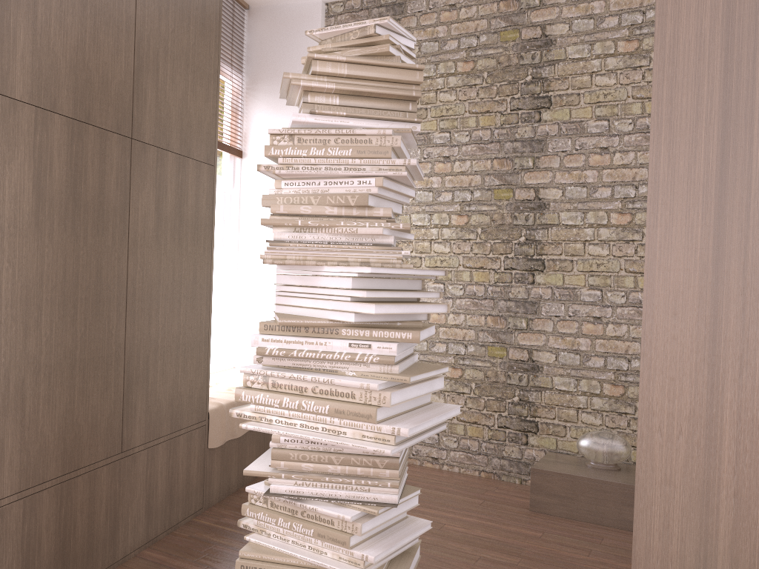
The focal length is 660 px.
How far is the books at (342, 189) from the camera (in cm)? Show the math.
Edge pixels: (270, 188), (412, 199)
Actual size ≈ 47.4 cm
Size in pixels = √((412 - 270)² + (199 - 188)²) = 142 px
Distance = focal length × actual size / size in pixels = 660 × 47.4 / 142 = 220.3 cm
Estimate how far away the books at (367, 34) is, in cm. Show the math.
Edge pixels: (321, 41), (414, 46)
Actual size ≈ 30.8 cm
Size in pixels = √((414 - 321)² + (46 - 41)²) = 93 px
Distance = focal length × actual size / size in pixels = 660 × 30.8 / 93 = 218.6 cm
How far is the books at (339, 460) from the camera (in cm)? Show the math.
Edge pixels: (271, 458), (403, 459)
Actual size ≈ 43.1 cm
Size in pixels = √((403 - 271)² + (459 - 458)²) = 132 px
Distance = focal length × actual size / size in pixels = 660 × 43.1 / 132 = 215.5 cm
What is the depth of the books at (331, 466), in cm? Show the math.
Edge pixels: (270, 463), (407, 464)
Actual size ≈ 44.7 cm
Size in pixels = √((407 - 270)² + (464 - 463)²) = 137 px
Distance = focal length × actual size / size in pixels = 660 × 44.7 / 137 = 215.3 cm
